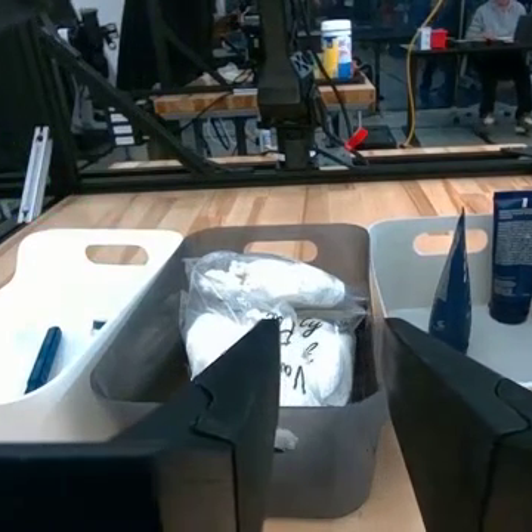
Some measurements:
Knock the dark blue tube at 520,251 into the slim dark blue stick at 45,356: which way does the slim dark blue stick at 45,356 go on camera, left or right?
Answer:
left
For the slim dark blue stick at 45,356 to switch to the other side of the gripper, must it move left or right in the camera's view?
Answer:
right
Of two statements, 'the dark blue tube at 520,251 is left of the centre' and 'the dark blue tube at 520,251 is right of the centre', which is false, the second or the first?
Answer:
the first
